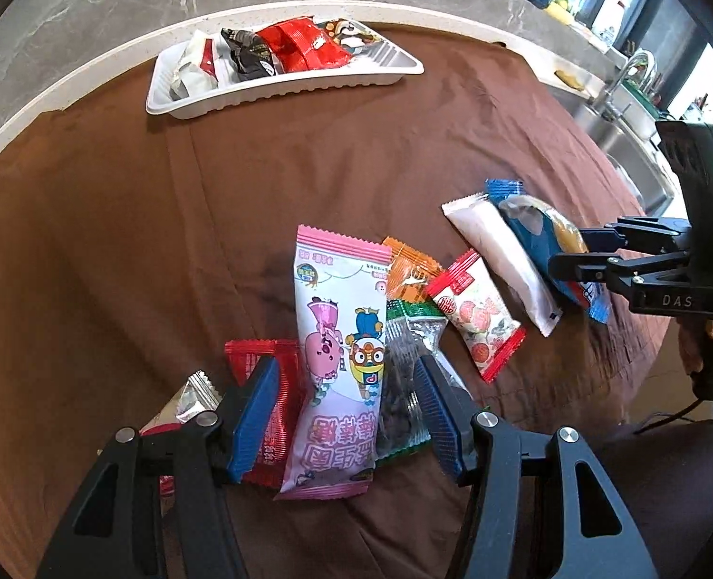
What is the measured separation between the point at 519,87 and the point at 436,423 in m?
0.62

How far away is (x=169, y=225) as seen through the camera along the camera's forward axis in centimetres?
18.6

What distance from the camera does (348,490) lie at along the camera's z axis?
11.9cm

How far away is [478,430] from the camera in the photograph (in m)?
0.07

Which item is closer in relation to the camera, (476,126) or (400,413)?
(400,413)

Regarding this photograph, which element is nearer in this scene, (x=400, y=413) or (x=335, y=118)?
(x=400, y=413)

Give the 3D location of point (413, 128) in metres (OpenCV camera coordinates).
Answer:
(0.060, -0.165, 0.271)

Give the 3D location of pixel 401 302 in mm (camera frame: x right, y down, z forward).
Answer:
(27, 8, 179)

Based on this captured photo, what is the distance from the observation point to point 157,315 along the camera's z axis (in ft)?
0.51

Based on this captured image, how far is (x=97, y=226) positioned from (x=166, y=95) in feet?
0.53

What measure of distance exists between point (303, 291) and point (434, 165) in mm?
193

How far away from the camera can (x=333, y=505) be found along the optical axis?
0.429 ft

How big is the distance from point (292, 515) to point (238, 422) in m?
0.10

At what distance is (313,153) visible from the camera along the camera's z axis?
0.23 m

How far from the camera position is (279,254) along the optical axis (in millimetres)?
188

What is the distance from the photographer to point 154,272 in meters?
0.17

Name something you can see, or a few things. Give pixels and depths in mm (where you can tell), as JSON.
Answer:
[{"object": "small silver-ended packet", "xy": [189, 401], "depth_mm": 130}, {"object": "pink cartoon packet", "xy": [339, 358]}, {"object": "clear green-edged packet", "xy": [403, 377]}, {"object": "white tray", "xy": [280, 85], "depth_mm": 240}, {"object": "red packet", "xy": [286, 409], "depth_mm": 127}, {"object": "sink", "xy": [626, 147]}]

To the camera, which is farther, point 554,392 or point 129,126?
point 129,126
